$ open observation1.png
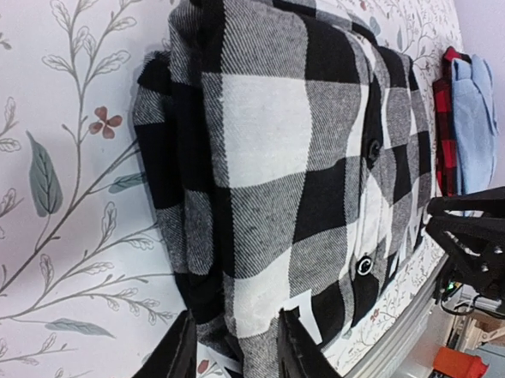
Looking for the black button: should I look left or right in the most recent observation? Right
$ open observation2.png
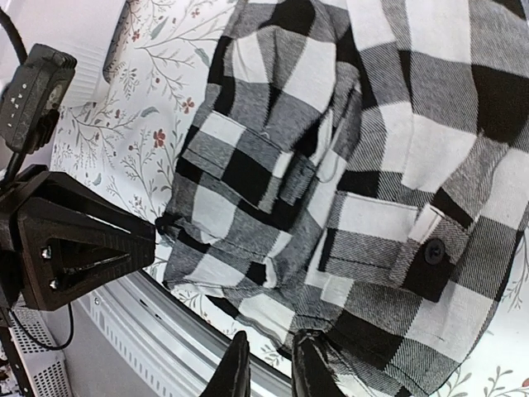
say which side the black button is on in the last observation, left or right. Right
